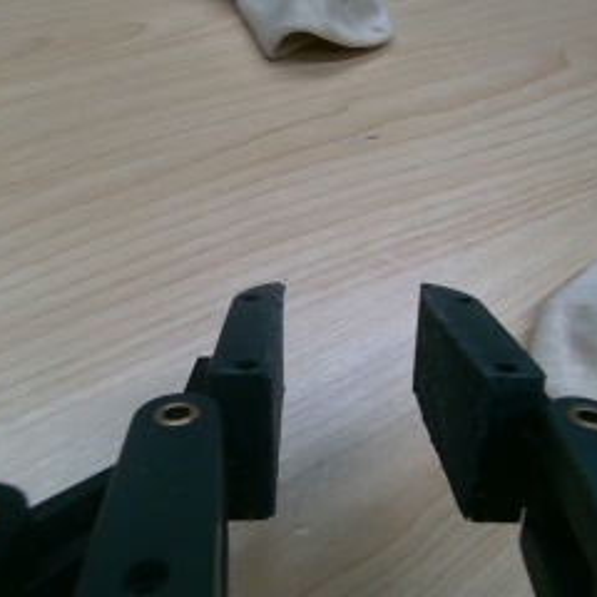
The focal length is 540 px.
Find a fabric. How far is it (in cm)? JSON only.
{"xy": [277, 36], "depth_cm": 22.8}
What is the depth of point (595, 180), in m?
0.207
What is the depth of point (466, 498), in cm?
7.9
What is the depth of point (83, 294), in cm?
15.0
